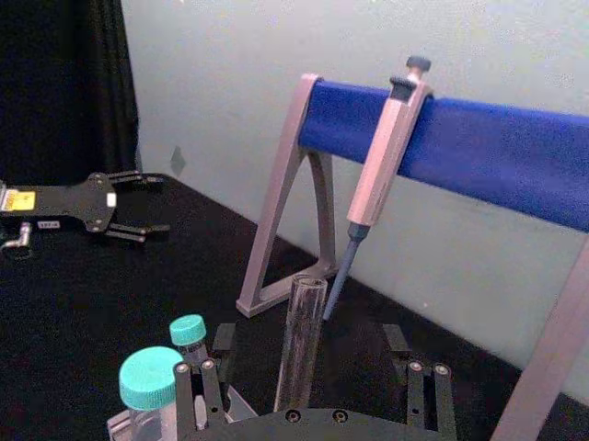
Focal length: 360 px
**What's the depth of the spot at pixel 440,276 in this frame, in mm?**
438 millimetres.

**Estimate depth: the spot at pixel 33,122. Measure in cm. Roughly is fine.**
82 centimetres.

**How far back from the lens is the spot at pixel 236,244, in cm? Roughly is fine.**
60 centimetres.

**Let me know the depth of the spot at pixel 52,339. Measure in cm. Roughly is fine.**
37 centimetres.

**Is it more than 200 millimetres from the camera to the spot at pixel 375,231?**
Yep.

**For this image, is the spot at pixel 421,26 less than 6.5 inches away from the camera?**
Nope.

